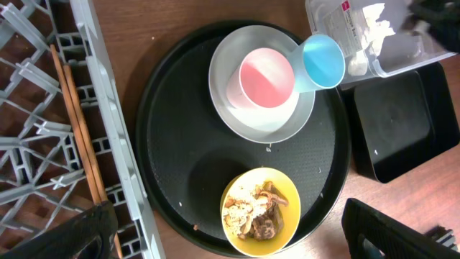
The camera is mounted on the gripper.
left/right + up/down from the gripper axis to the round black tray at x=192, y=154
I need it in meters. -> Left: 0.055 meters, then down: 0.110 meters.
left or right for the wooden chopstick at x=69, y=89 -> Left.
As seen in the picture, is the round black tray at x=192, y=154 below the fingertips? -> No.
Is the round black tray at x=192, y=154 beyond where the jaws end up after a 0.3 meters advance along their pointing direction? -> No.
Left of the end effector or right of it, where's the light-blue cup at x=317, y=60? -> Right.
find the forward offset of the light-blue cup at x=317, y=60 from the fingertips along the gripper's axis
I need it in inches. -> 12.1 inches.
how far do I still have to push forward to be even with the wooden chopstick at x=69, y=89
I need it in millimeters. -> 196 millimeters.
